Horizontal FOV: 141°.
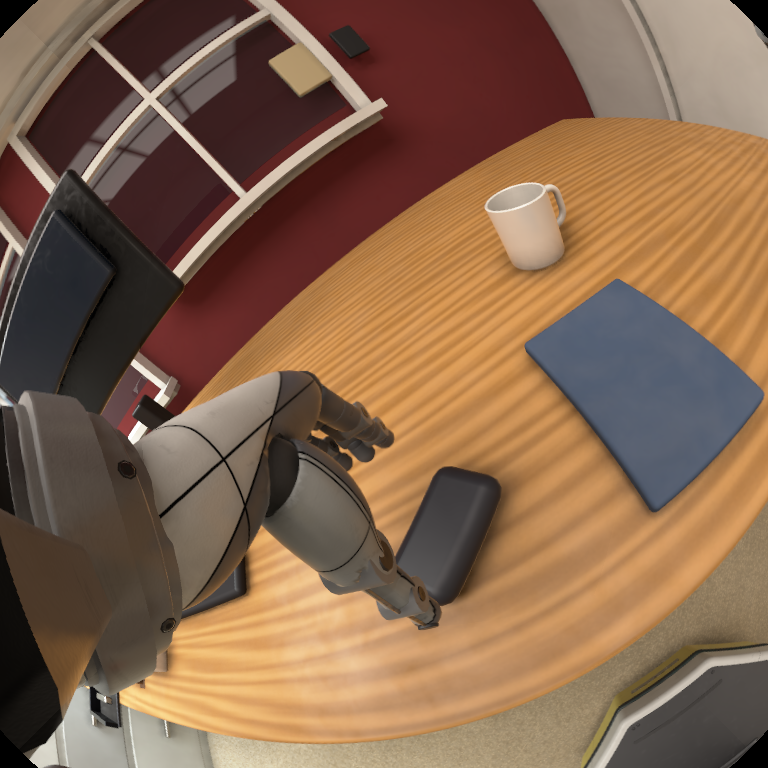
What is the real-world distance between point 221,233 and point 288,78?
2.222 feet

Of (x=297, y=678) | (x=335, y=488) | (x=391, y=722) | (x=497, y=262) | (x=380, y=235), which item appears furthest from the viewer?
(x=380, y=235)

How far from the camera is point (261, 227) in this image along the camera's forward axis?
112.9 centimetres

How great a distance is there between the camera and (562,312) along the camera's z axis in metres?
0.296

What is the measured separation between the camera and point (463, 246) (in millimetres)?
506

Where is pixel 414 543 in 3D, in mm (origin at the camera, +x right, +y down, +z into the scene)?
(23, 120, 213)

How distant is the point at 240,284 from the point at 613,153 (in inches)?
55.55

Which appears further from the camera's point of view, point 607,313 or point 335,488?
point 607,313

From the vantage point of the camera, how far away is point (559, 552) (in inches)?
6.79

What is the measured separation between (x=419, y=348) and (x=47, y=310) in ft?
2.349

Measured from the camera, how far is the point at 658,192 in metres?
0.289

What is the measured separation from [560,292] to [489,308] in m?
0.093

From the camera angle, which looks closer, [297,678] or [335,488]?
[335,488]

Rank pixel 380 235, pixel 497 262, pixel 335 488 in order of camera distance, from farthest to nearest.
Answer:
pixel 380 235 → pixel 497 262 → pixel 335 488

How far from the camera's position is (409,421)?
0.336 meters

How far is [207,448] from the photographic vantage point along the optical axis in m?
0.061

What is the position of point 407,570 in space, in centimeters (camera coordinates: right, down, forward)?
(1.7, 13.8, 20.2)

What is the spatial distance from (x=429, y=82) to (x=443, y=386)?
4.798ft

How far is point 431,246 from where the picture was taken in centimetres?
57.9

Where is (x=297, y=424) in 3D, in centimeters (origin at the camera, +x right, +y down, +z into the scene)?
(-2.9, 1.4, 10.1)

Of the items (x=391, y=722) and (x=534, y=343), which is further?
(x=534, y=343)

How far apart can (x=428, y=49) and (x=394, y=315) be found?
4.687ft

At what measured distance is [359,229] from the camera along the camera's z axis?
49.48 inches
